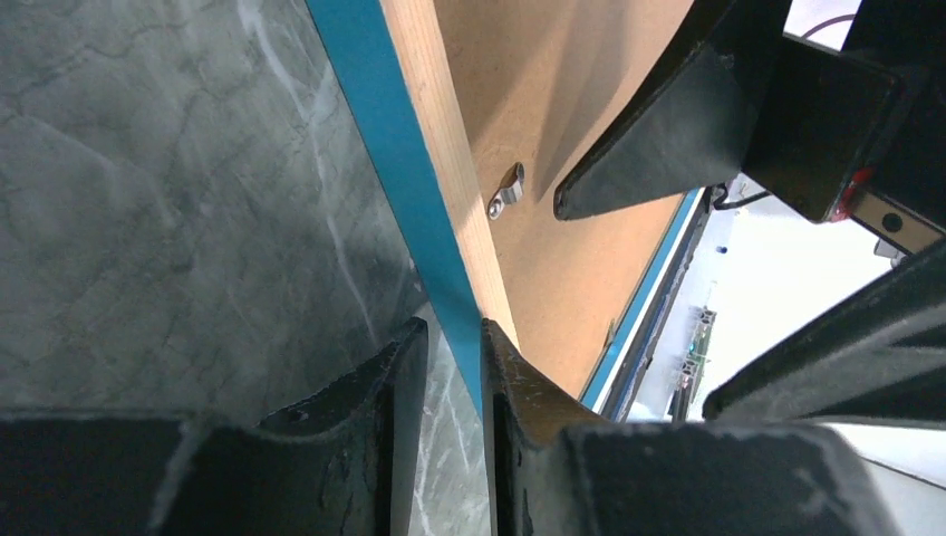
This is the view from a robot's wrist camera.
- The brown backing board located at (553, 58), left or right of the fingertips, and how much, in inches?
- right: 1.3 in
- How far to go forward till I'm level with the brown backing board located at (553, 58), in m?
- 0.079 m
